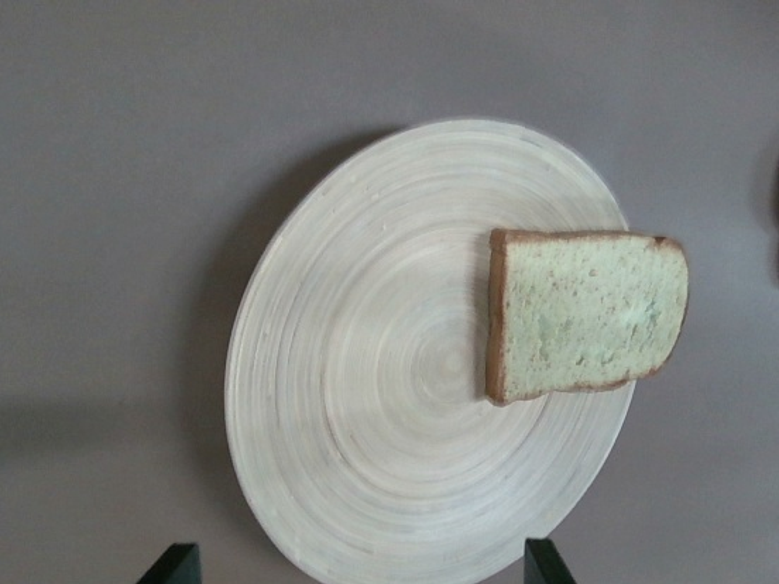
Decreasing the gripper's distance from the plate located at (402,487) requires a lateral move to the right.
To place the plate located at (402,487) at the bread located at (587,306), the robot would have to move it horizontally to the right in the image.
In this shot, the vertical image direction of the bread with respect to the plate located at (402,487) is up.
